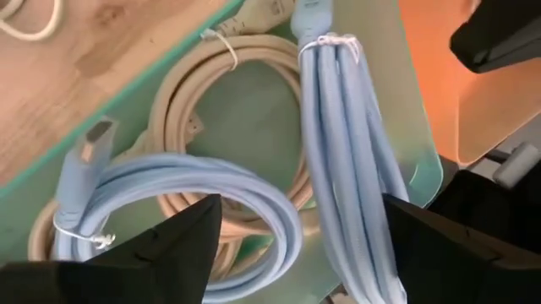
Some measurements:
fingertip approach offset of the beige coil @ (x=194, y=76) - 4.0 cm
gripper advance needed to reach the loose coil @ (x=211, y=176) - 1.9 cm
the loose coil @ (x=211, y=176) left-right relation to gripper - left
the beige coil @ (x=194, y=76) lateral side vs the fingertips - left
